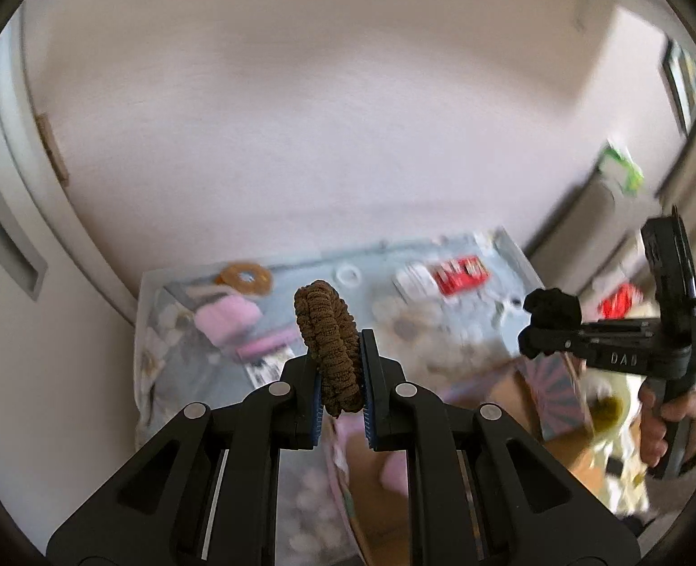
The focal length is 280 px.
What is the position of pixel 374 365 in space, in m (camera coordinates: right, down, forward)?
(0.009, 0.028, 0.091)

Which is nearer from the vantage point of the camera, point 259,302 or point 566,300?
point 566,300

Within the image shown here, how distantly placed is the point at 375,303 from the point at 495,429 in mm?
389

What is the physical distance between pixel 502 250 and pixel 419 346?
370 millimetres

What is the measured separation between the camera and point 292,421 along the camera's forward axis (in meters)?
0.070

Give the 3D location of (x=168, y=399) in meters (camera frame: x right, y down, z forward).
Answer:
(-0.240, 0.156, 0.290)

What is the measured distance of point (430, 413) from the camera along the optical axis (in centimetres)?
6.7

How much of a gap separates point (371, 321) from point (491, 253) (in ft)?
1.204

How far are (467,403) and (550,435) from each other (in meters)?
0.193

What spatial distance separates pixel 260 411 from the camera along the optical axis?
0.067 meters

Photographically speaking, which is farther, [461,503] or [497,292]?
[497,292]

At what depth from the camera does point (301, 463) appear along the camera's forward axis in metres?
0.284

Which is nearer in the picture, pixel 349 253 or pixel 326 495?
pixel 326 495

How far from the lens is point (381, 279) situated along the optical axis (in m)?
0.483

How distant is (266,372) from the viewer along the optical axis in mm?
346

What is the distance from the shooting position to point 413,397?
0.074 metres

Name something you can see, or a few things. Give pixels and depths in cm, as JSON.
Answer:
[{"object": "open cardboard box", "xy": [514, 401], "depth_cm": 37.6}, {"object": "brown scrunchie", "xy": [327, 342], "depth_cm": 9.4}]

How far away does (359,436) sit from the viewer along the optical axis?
0.320 m
